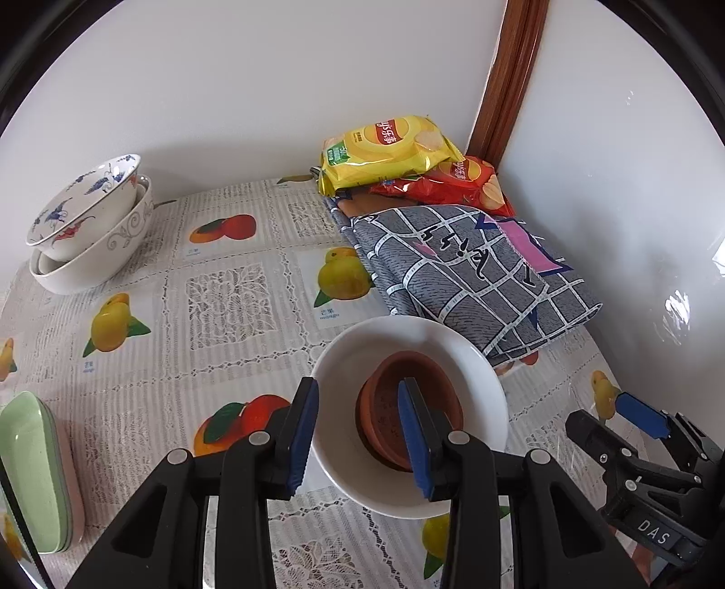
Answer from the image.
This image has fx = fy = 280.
(1) Is the white bowl near (476, 363) more distant from the camera than 0.1 metres? (Y/N)
Solution: Y
(2) please estimate depth for the folded grey checked cloth near (471, 272)
(in meters) A rough figure will do.
Solution: 0.26 metres
(3) Quick one: the spot at (459, 368) nearer the lens than the spot at (450, 154)? (Y/N)
Solution: Y
(4) Say the depth of the spot at (164, 431). (in meters) A rough figure will do.
Solution: 0.16 metres
